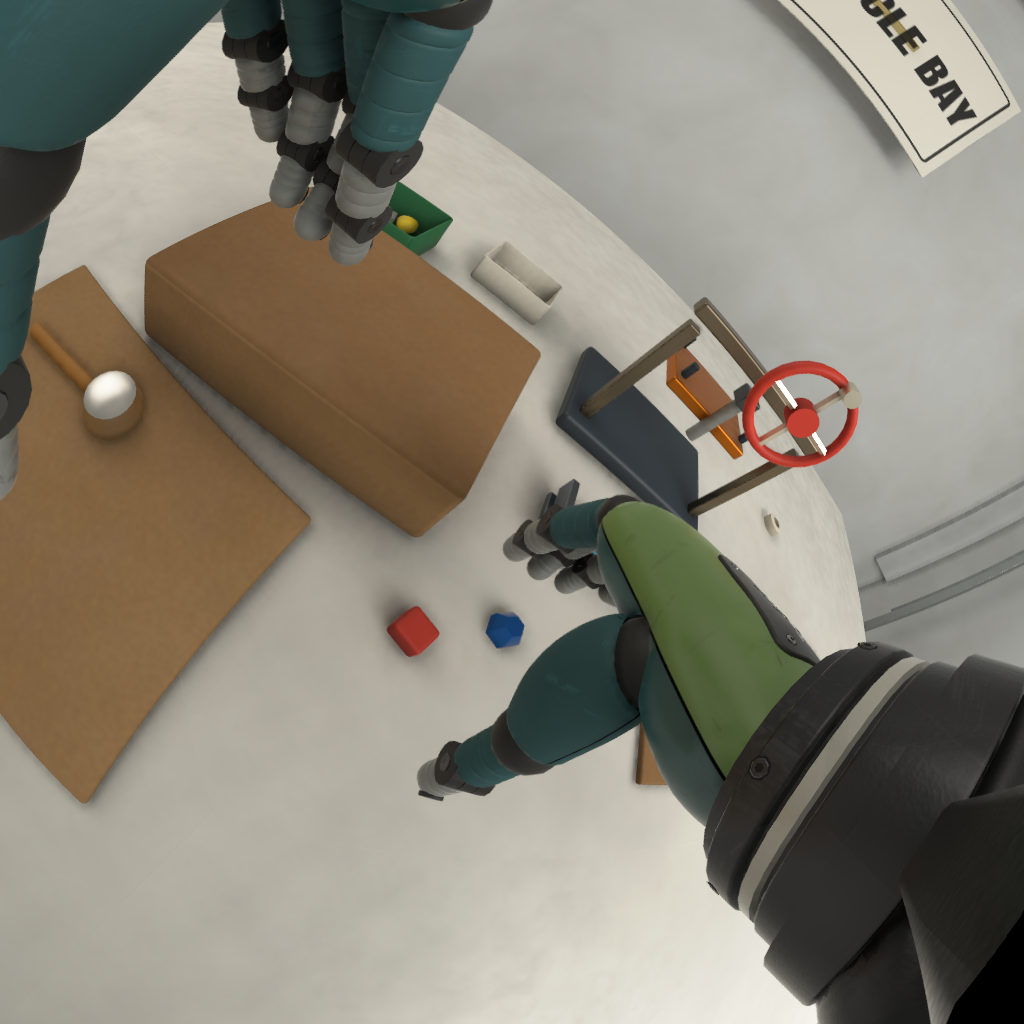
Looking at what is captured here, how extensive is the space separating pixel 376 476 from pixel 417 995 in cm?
33.8

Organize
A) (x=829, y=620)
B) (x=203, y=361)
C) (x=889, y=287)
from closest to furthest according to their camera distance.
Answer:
(x=203, y=361), (x=829, y=620), (x=889, y=287)

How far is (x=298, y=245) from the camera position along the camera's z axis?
245mm

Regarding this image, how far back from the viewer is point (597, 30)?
0.670 metres

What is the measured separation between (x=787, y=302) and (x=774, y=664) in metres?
1.506

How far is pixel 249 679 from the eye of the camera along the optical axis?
0.648 ft

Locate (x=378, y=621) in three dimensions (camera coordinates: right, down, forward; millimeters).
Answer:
(-82, 67, 257)

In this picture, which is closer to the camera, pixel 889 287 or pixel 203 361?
pixel 203 361

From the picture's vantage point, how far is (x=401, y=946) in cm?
16.6

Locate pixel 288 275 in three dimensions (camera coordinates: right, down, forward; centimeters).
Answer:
(-14.4, -15.2, 23.1)

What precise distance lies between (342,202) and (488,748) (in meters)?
0.159

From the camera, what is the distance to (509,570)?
0.333m

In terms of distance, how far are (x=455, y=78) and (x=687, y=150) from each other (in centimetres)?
72.8

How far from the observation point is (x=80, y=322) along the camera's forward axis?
0.594 ft

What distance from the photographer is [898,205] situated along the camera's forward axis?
0.714 meters

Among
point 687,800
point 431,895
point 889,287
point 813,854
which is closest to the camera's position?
point 813,854

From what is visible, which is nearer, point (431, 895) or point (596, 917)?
point (431, 895)

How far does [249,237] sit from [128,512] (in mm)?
194

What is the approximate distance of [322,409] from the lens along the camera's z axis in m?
0.224

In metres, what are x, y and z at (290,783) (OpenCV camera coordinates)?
(-0.119, 0.146, 0.185)

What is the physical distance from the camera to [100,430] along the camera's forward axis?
0.571ft

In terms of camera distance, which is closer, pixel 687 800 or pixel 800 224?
pixel 687 800

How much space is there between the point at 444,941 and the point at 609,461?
0.444 metres
